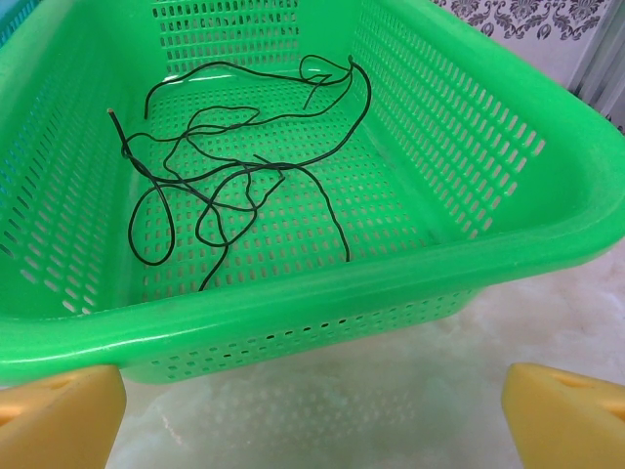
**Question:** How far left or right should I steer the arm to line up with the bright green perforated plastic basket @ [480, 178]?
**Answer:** Looks like 9.4 cm to the right.

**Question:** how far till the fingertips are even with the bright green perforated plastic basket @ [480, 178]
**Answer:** 13.8 cm forward.

